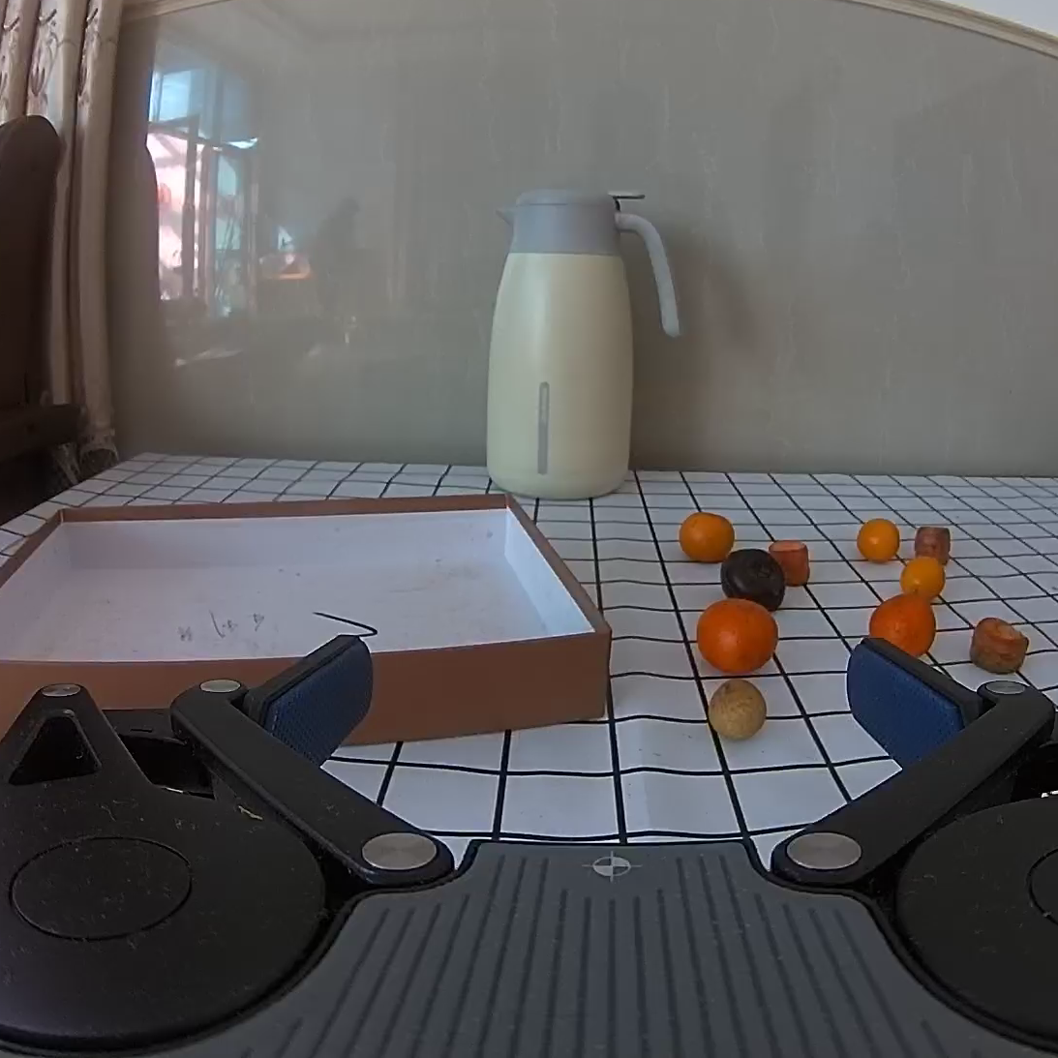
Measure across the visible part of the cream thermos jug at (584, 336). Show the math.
Actual size ≈ 26.8 cm
Endpoints: (574, 498), (594, 194)
Apparent size = √((594 - 574)² + (498 - 194)²) = 305 px
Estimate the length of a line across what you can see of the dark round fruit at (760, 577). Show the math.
Actual size ≈ 4.2 cm
Endpoints: (721, 565), (785, 586)
Apparent size = √((785 - 721)² + (586 - 565)²) = 67 px
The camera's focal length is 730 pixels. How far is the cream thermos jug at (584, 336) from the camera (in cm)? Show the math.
Depth = focal length × actual size / apparent size = 730 × 26.8 / 305 = 64.1 cm
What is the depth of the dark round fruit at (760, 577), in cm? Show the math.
Depth = focal length × actual size / apparent size = 730 × 4.2 / 67 = 45.8 cm
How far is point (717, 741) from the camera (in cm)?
31.1
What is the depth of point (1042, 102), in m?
0.696
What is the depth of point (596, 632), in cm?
31.1
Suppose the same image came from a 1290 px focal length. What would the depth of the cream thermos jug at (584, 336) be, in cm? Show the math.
Depth = focal length × actual size / apparent size = 1290 × 26.8 / 305 = 113.4 cm
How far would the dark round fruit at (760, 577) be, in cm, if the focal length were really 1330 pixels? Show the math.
Depth = focal length × actual size / apparent size = 1330 × 4.2 / 67 = 83.4 cm
